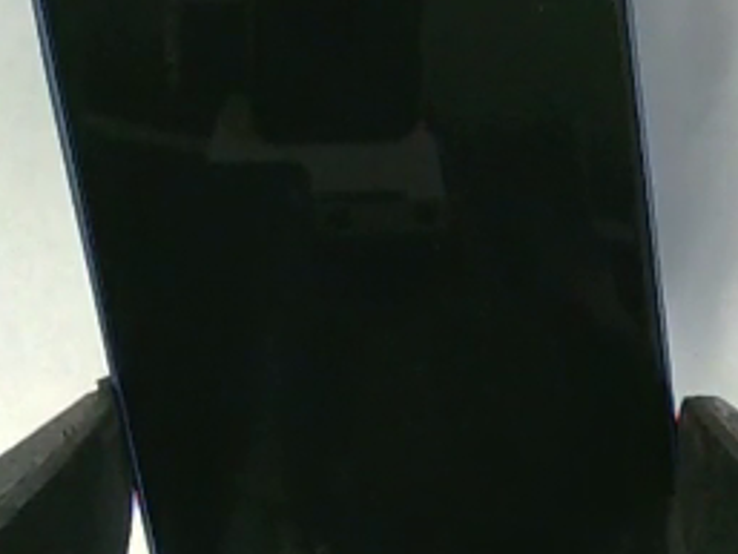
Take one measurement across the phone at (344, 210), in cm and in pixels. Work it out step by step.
Physical size ≈ 7.1 cm
Opposite edges: (87, 245), (645, 171)
Apparent size = √((645 - 87)² + (245 - 171)²) = 563 px
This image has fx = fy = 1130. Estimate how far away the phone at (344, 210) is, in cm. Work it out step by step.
Distance from the camera = focal length · physical size / apparent size = 1130 · 7.1 / 563 = 14.3 cm
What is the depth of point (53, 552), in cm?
11.3
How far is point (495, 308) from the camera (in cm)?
14.7
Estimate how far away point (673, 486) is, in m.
0.155
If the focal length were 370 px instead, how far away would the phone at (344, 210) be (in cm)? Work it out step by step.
Distance from the camera = focal length · physical size / apparent size = 370 · 7.1 / 563 = 4.7 cm
